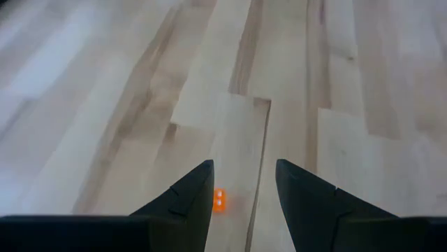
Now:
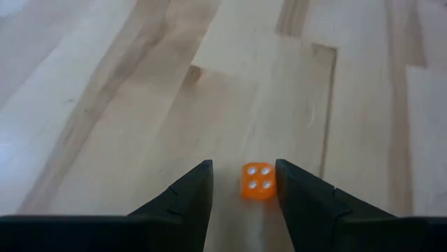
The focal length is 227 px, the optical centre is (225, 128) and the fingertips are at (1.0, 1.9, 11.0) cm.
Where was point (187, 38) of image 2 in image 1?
[165, 102]
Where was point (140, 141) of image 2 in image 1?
[138, 180]
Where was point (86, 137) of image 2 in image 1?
[102, 180]
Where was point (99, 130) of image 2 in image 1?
[111, 174]
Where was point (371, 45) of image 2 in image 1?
[294, 95]
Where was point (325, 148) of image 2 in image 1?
[260, 175]
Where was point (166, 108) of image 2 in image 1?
[154, 155]
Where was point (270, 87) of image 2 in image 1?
[224, 134]
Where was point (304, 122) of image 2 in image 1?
[246, 158]
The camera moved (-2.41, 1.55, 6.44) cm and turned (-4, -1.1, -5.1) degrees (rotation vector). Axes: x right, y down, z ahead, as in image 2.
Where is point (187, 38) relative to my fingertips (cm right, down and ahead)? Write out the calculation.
In image 1: (165, 102)
Lens distortion: small
Corrected for the turn = (165, 102) rotated by (4, 1.1, 5.1) degrees = (172, 81)
Shift in y = 81 - 38 = 43 px
Pixels from centre = 81 - 128 = -47 px
Depth = (focal length × move down - pixels from centre × move ahead) / shift = (227 × 1.55 - (-47) × 6.44) / 43 = (351.85 - (-302.68)) / 43 = 654.53 / 43 = 15.2 cm
Right of the camera = (x - centre x) × depth / focal length = (187 - 225) × 15.2 / 227 = -2.5 cm
Down from the camera = (y - centre y) × depth / focal length = (38 - 128) × 15.2 / 227 = -6.0 cm
From the fingertips = (right, down, depth) - fingertips = (-2.5, -6.0, 15.2) - (1.0, 1.9, 11.0) = (-3.5, -7.9, 4.2) cm
Is that point where the fingertips would close? no
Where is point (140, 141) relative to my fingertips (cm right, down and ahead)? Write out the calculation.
In image 1: (138, 180)
Lens distortion: small
Corrected for the turn = (138, 180) rotated by (4, 1.1, 5.1) degrees = (140, 156)
Shift in y = 156 - 141 = 15 px
Pixels from centre = 156 - 128 = 28 px
Depth = (focal length × move down - pixels from centre × move ahead) / shift = (227 × 1.55 - 28 × 6.44) / 15 = (351.85 - 180.32) / 15 = 171.53 / 15 = 11.4 cm
Right of the camera = (x - centre x) × depth / focal length = (140 - 225) × 11.4 / 227 = -4.3 cm
Down from the camera = (y - centre y) × depth / focal length = (141 - 128) × 11.4 / 227 = 0.7 cm
From the fingertips = (right, down, depth) - fingertips = (-4.3, 0.7, 11.4) - (1.0, 1.9, 11.0) = (-5.3, -1.2, 0.4) cm
Is that point where the fingertips would close? no
